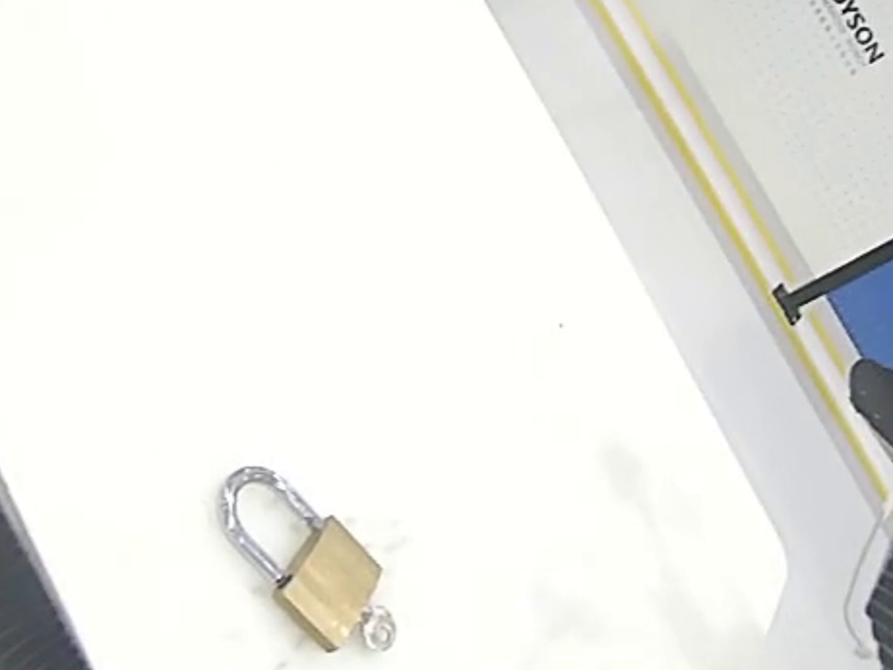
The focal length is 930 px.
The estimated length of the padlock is 9.6 centimetres.
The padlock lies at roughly 36.8 centimetres from the camera.
